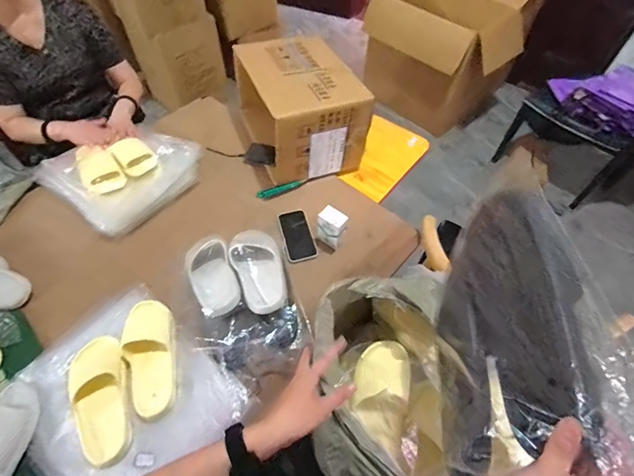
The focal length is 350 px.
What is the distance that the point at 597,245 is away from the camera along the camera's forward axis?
1.618m

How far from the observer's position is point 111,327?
793mm

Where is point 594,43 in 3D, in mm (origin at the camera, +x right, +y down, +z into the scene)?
(1395, -976, 1754)

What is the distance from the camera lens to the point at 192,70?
1.969 metres

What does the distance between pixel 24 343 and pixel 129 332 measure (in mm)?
252

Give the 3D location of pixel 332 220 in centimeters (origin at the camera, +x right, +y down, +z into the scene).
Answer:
(3.7, -4.3, 85.7)

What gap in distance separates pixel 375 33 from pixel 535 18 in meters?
0.850

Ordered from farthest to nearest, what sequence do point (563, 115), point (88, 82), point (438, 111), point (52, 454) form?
point (438, 111) > point (563, 115) > point (88, 82) > point (52, 454)

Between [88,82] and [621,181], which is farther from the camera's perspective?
[621,181]

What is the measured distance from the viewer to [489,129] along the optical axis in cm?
200.2

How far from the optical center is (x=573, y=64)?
6.092 feet

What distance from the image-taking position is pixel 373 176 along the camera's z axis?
1091 mm

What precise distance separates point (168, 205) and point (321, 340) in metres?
0.682

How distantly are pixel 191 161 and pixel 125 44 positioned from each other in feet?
4.351

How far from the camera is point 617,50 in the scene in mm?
1738

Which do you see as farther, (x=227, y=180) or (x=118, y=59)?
(x=118, y=59)

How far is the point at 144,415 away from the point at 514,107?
7.536 ft

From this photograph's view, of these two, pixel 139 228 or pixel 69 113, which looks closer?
pixel 139 228

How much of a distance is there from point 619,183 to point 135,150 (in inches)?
78.23

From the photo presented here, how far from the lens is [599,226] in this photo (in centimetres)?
162.4

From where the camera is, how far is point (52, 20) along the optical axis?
103.7cm

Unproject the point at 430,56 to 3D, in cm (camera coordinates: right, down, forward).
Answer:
(60.7, -96.6, 186.2)

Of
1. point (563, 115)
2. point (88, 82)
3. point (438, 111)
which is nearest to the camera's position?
point (88, 82)
